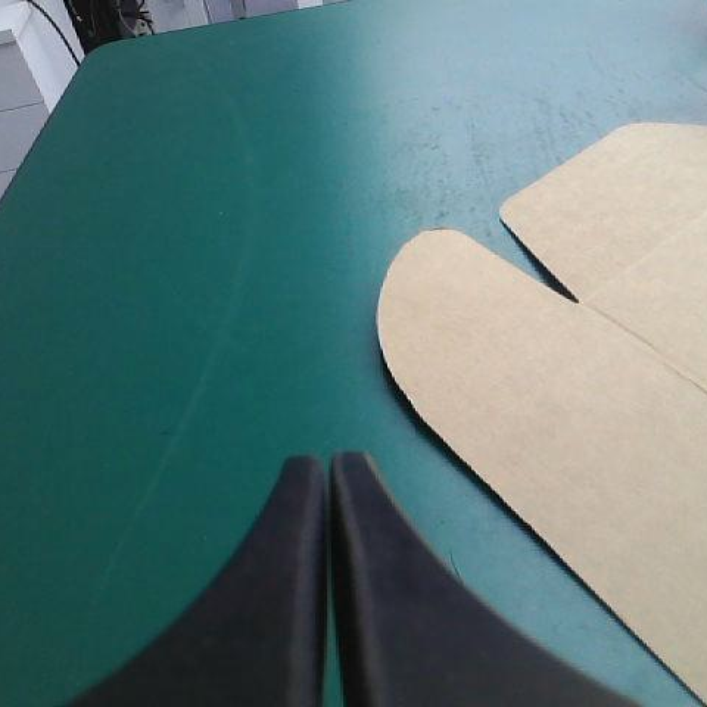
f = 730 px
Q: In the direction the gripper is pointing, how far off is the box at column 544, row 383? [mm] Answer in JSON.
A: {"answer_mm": 191}
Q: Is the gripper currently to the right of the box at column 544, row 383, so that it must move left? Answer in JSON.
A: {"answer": false}
